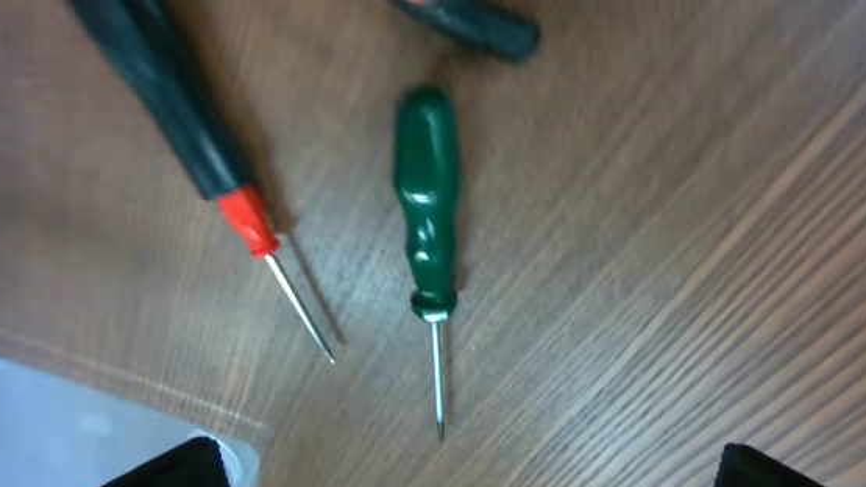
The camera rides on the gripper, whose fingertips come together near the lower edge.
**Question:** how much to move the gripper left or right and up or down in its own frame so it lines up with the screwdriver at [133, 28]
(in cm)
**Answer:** left 8.9 centimetres and up 7.6 centimetres

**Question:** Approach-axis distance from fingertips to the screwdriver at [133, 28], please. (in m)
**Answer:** ~0.075 metres

